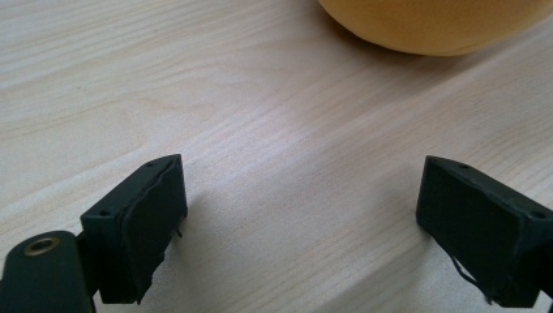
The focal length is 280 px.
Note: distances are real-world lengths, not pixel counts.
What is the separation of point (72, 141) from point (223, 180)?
0.07 m

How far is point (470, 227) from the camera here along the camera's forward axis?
0.232 feet

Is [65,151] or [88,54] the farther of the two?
[88,54]

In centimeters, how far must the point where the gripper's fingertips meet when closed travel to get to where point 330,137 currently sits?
2.1

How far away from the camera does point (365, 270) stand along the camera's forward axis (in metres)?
0.09

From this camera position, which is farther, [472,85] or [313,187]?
[472,85]

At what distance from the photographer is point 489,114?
123 mm

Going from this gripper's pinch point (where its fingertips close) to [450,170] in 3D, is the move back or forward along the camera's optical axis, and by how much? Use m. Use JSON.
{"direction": "back", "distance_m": 0.037}

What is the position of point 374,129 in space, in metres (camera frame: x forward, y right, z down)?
(0.120, 0.042, -0.011)

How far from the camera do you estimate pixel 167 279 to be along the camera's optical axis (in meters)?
0.09

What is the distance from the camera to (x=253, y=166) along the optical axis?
11.2 centimetres

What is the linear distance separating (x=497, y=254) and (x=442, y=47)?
76mm

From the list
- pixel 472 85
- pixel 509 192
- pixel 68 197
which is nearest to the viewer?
pixel 509 192

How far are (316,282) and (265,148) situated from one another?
0.175 feet

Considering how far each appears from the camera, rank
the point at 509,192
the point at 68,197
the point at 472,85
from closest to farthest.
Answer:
the point at 509,192 < the point at 68,197 < the point at 472,85

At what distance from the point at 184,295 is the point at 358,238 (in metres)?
0.06

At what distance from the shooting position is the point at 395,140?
0.12m

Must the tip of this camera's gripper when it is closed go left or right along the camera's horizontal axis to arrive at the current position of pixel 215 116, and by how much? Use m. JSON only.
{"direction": "left", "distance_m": 0.036}

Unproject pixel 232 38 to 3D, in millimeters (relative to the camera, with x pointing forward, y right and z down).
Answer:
(146, -23, -61)

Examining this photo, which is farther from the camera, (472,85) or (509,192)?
(472,85)

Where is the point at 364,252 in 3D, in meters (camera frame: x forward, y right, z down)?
(0.097, 0.030, 0.033)

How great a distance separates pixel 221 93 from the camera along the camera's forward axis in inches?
5.07

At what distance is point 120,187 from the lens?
71mm

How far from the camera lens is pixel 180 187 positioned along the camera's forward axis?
0.09m

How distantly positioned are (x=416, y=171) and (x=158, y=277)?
4.00 inches

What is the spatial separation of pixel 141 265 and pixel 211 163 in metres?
0.05

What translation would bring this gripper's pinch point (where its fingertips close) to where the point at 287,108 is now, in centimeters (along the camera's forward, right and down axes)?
(1.1, -0.5, -2.8)
